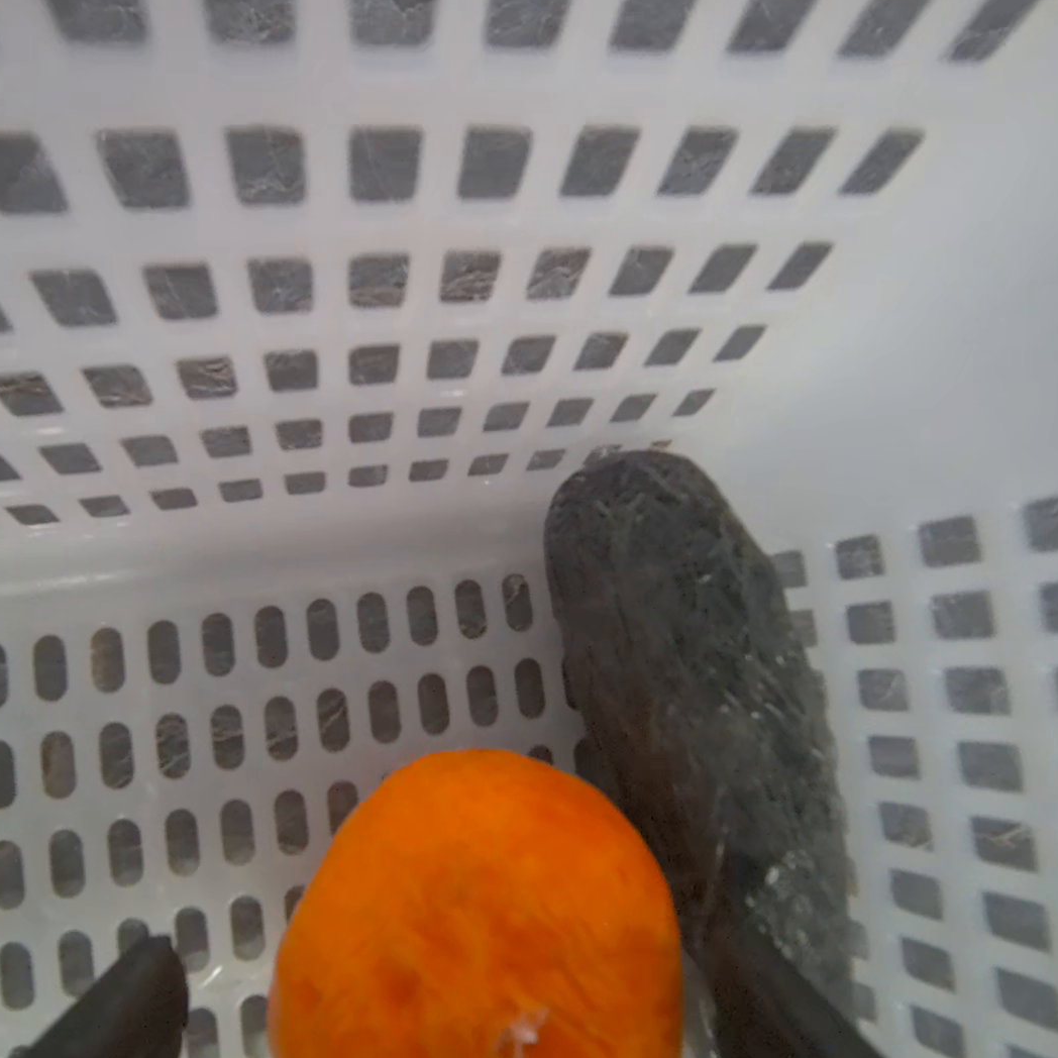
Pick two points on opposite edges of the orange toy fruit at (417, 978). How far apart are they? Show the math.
Real size ≈ 5.5 cm
Edge pixels: (275, 978), (680, 978)
Size in pixels = 680 - 275 = 405 px
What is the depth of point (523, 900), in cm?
8.9
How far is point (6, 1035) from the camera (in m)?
0.11
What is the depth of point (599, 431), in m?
0.11
